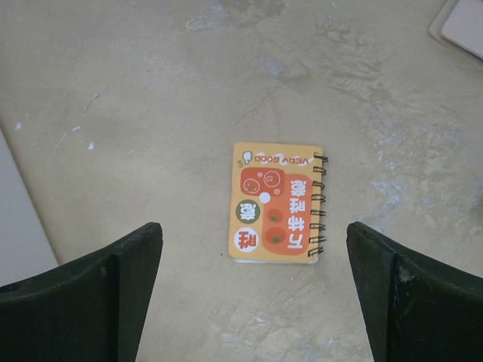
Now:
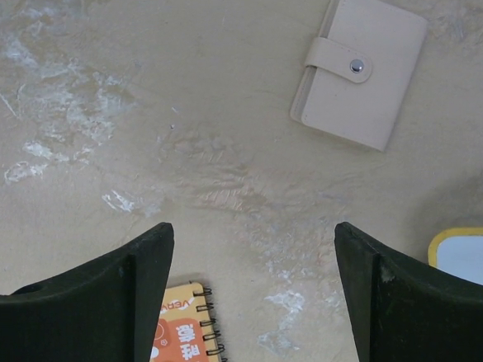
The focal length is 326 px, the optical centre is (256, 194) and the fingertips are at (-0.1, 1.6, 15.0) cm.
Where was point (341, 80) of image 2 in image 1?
out of view
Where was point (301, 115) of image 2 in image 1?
[442, 27]
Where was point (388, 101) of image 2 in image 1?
out of view
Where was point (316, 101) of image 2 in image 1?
[458, 18]
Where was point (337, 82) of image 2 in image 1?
[480, 5]
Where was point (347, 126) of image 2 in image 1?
[479, 44]
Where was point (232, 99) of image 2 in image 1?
[383, 7]
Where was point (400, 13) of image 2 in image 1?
out of view
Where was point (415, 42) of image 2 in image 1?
out of view
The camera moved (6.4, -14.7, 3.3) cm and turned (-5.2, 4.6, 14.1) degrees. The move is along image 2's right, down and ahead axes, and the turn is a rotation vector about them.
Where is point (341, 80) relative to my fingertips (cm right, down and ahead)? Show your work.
In image 1: out of view, so can't triangulate
Depth: about 24.3 cm
Right of the camera = (x - centre x) * depth / focal length = (341 - 256) * 24.3 / 326 = 6.3 cm
Down from the camera = (y - centre y) * depth / focal length = (80 - 194) * 24.3 / 326 = -8.5 cm
From the fingertips = (right, down, depth) - fingertips = (6.3, -8.5, 24.3) - (-0.1, 1.6, 15.0) = (6.4, -10.1, 9.3) cm
Is that point where the fingertips would close? no
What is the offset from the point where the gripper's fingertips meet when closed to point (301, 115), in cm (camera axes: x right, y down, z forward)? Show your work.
In image 1: (442, 27)
Lens distortion: small
Without the rotation = (442, 27) rotated by (5.2, -4.6, -14.1) degrees = (369, -44)
Shift in y = -44 - 115 = -159 px
Pixels from centre = -44 - 194 = -238 px
Depth = (focal length * move down - pixels from centre * move ahead) / shift = (326 * (-14.7) - (-238) * 3.3) / (-159) = (-4792.2 - (-785.4)) / (-159) = -4006.8 / (-159) = 25.2 cm
Right of the camera = (x - centre x) * depth / focal length = (301 - 256) * 25.2 / 326 = 3.5 cm
Down from the camera = (y - centre y) * depth / focal length = (115 - 194) * 25.2 / 326 = -6.1 cm
From the fingertips = (right, down, depth) - fingertips = (3.5, -6.1, 25.2) - (-0.1, 1.6, 15.0) = (3.6, -7.7, 10.2) cm
Is that point where the fingertips would close? no
